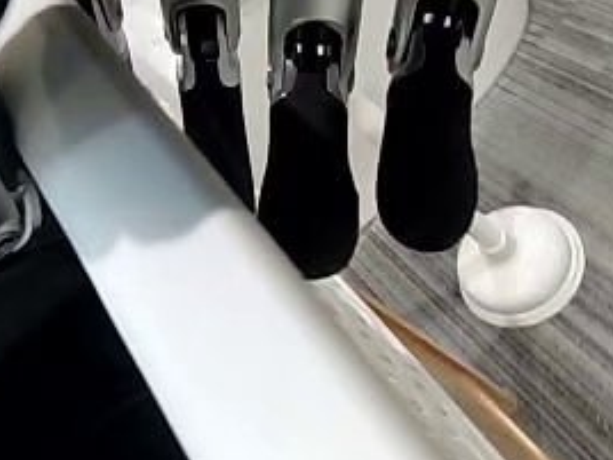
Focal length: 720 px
Input: Depth to the spot at (515, 42), please. Use centimetres.
Output: 92.2
Input: Tell me the distance from the camera to the spot at (188, 207). Use centimetres.
Output: 9.2
Input: Is it the spot at (138, 191) or the spot at (591, 92) that's farther from the camera?
Output: spot at (591, 92)
Input: What is the direct line distance between the spot at (188, 207) and the spot at (344, 458)? Use centimetres.
Output: 3.7
Input: Does the spot at (602, 349) or the spot at (344, 458) sit farther from the camera?
Output: spot at (602, 349)
Input: If I drew a straight line from the spot at (529, 26) to the spot at (602, 349), how long would it be? Use centimetres.
Output: 43.1
